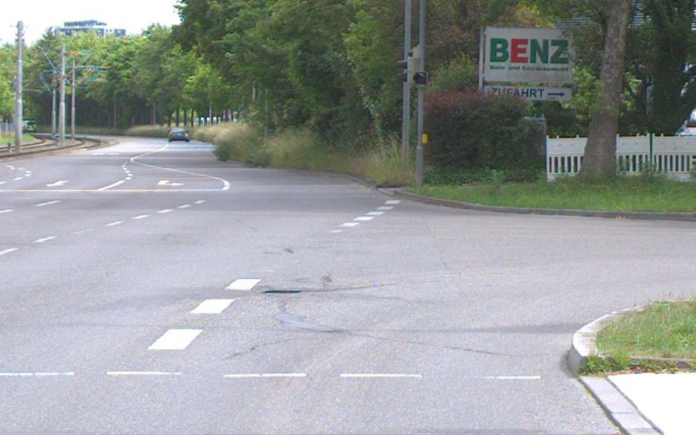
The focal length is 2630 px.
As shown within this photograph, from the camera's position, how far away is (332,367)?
55.1 feet

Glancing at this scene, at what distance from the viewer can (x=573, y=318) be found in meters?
20.8

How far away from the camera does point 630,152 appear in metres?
51.2

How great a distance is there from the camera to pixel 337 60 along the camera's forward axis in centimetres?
7866

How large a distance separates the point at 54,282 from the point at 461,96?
34.3 m

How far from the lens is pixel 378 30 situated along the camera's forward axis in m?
65.2

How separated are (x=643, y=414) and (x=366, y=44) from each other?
181ft

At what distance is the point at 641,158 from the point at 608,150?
123 inches

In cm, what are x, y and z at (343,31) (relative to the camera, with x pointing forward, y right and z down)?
(7574, -11, -533)

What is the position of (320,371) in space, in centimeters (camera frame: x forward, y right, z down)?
(1646, -17, 96)

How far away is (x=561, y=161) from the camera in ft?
192

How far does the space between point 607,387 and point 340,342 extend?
11.2 ft

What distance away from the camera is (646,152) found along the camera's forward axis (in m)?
54.0

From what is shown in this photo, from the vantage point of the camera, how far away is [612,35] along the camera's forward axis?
191 feet

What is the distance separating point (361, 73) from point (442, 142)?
76.8ft

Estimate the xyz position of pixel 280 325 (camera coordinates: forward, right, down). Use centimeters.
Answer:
(1988, -51, 81)

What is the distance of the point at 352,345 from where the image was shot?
1815cm

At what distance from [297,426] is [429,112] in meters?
48.9
